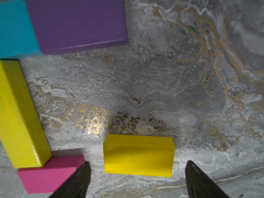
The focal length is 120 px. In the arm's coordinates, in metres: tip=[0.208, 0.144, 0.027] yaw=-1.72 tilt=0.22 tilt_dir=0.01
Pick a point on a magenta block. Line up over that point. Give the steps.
Magenta block: at (49, 175)
Where the gripper would land: (140, 161)
Error right in the image: about -0.086 m
Error up in the image: about -0.018 m
Image right, in the arm's axes = (cos(yaw), sin(yaw)) = (cos(-1.72), sin(-1.72)) = (-0.149, -0.989)
Image up, in the arm's axes = (-sin(yaw), cos(yaw)) = (0.989, -0.149)
Move = error right * image right + error up * image up = -0.086 * (-0.149, -0.989) + (-0.018) * (0.989, -0.149) = (-0.005, 0.088) m
New position = tip + move = (0.208, 0.144) + (-0.005, 0.088) = (0.203, 0.232) m
Length of the move = sqrt((-0.005)^2 + 0.088^2) = 0.088 m
Already lined up (within 0.02 m)? 0.088 >= 0.02, so no
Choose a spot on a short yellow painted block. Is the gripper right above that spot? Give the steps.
Short yellow painted block: at (138, 155)
Where the gripper would land: (140, 161)
Error right in the image: about -0.002 m
Error up in the image: about 0.007 m
Image right, in the arm's axes = (cos(yaw), sin(yaw)) = (cos(-1.72), sin(-1.72)) = (-0.149, -0.989)
Image up, in the arm's axes = (-sin(yaw), cos(yaw)) = (0.989, -0.149)
Move = error right * image right + error up * image up = -0.002 * (-0.149, -0.989) + 0.007 * (0.989, -0.149) = (0.007, 0.001) m
New position = tip + move = (0.208, 0.144) + (0.007, 0.001) = (0.215, 0.145) m
Length of the move = sqrt(0.007^2 + 0.001^2) = 0.007 m
Lined up (within 0.02 m)? 0.007 < 0.02, so yes
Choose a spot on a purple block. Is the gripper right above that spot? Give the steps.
Purple block: at (78, 24)
Where the gripper would land: (140, 161)
Error right in the image: about -0.042 m
Error up in the image: about 0.100 m
Image right, in the arm's axes = (cos(yaw), sin(yaw)) = (cos(-1.72), sin(-1.72)) = (-0.149, -0.989)
Image up, in the arm's axes = (-sin(yaw), cos(yaw)) = (0.989, -0.149)
Move = error right * image right + error up * image up = -0.042 * (-0.149, -0.989) + 0.100 * (0.989, -0.149) = (0.105, 0.027) m
New position = tip + move = (0.208, 0.144) + (0.105, 0.027) = (0.313, 0.171) m
Length of the move = sqrt(0.105^2 + 0.027^2) = 0.108 m
Lined up (within 0.02 m)? 0.108 >= 0.02, so no
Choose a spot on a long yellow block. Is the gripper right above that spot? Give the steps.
Long yellow block: at (11, 111)
Where the gripper would land: (140, 161)
Error right in the image: about -0.106 m
Error up in the image: about 0.041 m
Image right, in the arm's axes = (cos(yaw), sin(yaw)) = (cos(-1.72), sin(-1.72)) = (-0.149, -0.989)
Image up, in the arm's axes = (-sin(yaw), cos(yaw)) = (0.989, -0.149)
Move = error right * image right + error up * image up = -0.106 * (-0.149, -0.989) + 0.041 * (0.989, -0.149) = (0.056, 0.099) m
New position = tip + move = (0.208, 0.144) + (0.056, 0.099) = (0.264, 0.243) m
Length of the move = sqrt(0.056^2 + 0.099^2) = 0.114 m
Lined up (within 0.02 m)? 0.114 >= 0.02, so no
